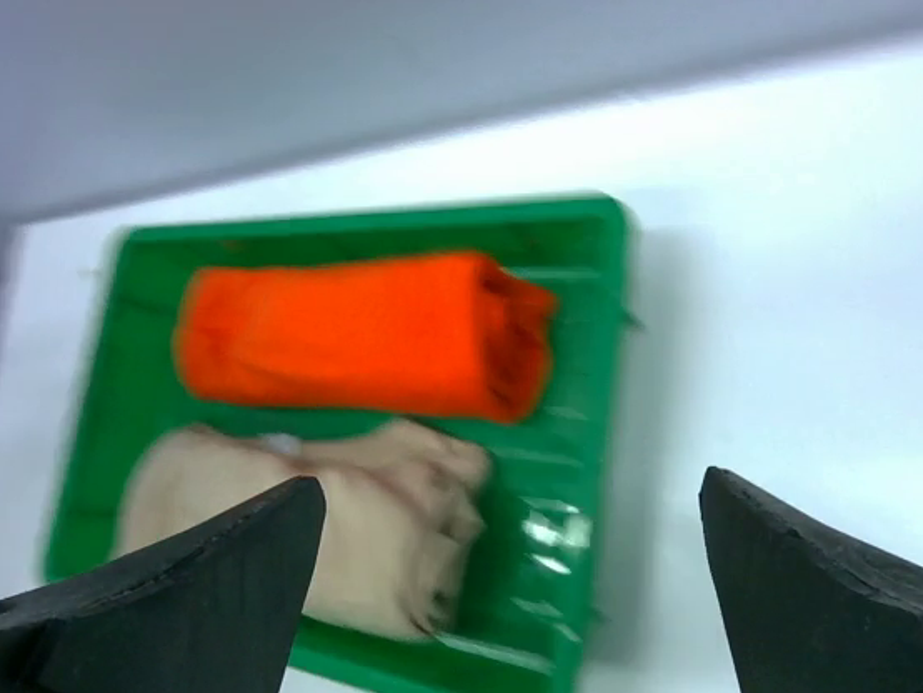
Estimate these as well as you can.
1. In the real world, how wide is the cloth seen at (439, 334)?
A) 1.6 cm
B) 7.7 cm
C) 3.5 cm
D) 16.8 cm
B) 7.7 cm
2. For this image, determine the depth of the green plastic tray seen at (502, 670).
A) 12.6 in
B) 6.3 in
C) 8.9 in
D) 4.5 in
A) 12.6 in
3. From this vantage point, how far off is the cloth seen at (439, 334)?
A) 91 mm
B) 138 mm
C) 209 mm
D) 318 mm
D) 318 mm
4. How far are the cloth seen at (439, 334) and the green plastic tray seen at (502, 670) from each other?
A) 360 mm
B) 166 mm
B) 166 mm
